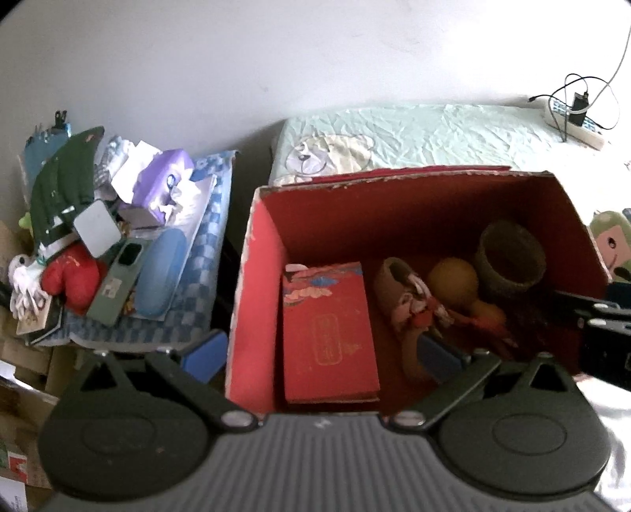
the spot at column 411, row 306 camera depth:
26 cm
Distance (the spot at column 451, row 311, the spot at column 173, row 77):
67 cm
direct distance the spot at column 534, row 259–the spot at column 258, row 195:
30 cm
